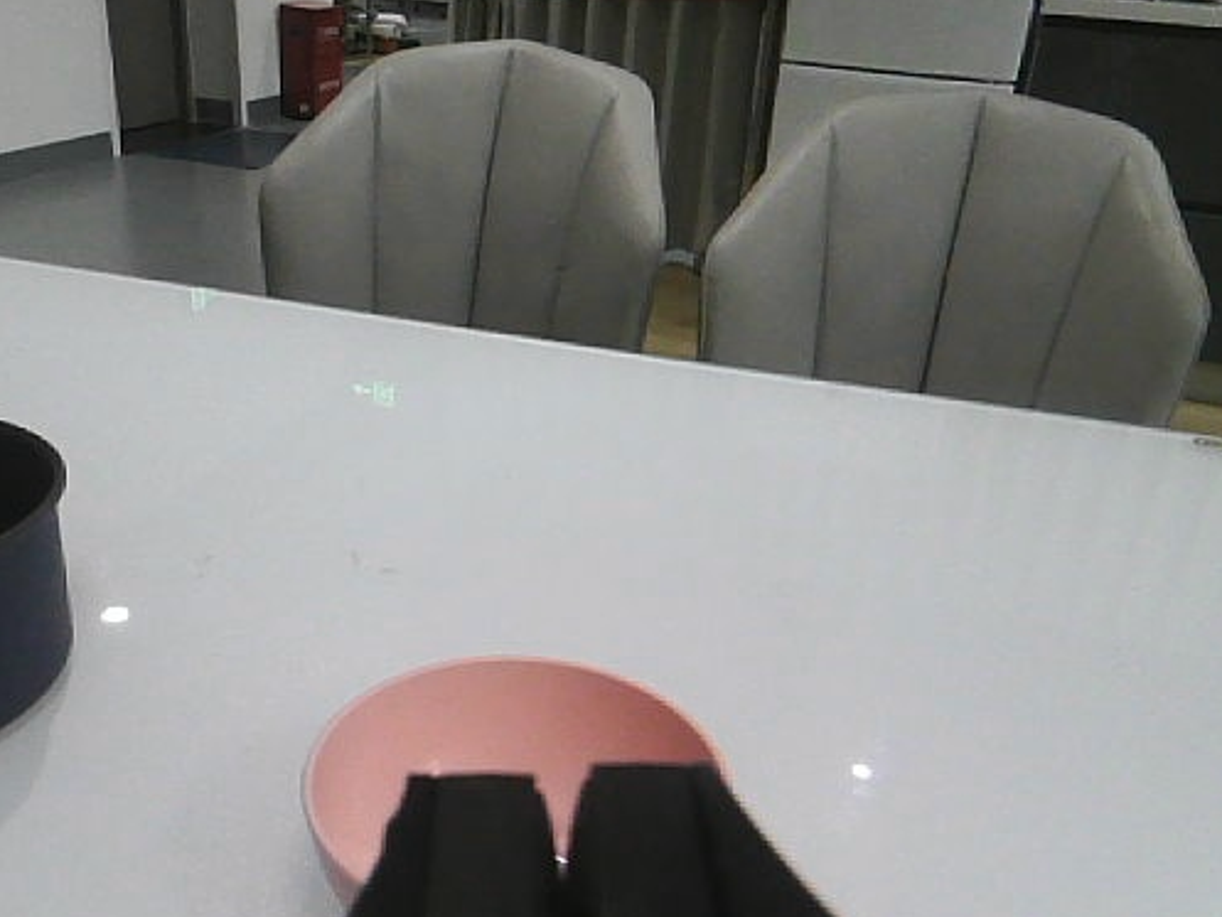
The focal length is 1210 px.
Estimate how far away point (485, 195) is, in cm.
143.7
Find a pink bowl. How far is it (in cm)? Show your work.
Position in the image: (527, 716)
Endpoints: (306, 802), (688, 718)
Apparent span = √((688 - 306)² + (802 - 718)²) = 391 px
Real span ≈ 13.1 cm
Distance from the camera = focal length × real span / apparent span = 1210 × 13.1 / 391 = 40.5 cm
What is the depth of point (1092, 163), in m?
1.204
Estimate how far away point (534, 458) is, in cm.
75.9
